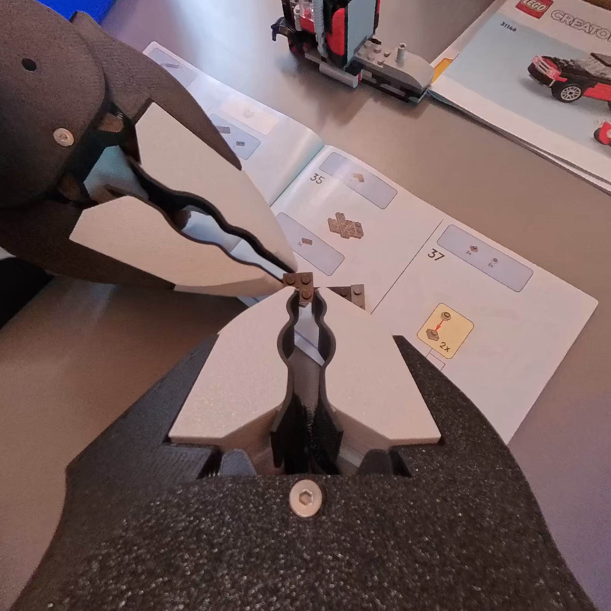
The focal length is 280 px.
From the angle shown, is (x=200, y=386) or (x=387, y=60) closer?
(x=200, y=386)

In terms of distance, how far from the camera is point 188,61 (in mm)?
242

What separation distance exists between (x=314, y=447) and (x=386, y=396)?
9.4 centimetres

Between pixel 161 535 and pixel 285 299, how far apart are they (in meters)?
0.082

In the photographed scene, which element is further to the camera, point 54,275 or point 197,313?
point 54,275

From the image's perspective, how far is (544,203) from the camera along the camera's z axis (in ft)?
0.560

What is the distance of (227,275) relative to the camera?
0.427 ft

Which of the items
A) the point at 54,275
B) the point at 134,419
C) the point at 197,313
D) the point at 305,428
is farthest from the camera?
the point at 54,275

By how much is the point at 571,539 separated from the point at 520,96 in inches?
10.44

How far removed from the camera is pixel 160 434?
6.4 cm

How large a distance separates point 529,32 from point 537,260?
0.178 meters

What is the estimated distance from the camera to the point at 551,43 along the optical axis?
0.644 ft

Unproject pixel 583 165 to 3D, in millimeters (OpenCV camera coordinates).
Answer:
(176, -88, 172)

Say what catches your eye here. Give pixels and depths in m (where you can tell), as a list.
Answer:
- open instruction booklet (480, 299): 0.162 m
- small dark plate assembly (300, 281)
- grey table (444, 150): 0.189 m

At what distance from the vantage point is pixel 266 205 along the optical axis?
13.6 cm

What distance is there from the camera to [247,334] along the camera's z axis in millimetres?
96

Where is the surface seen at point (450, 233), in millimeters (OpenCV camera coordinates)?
(93, -45, 174)

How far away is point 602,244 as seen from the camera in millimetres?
160
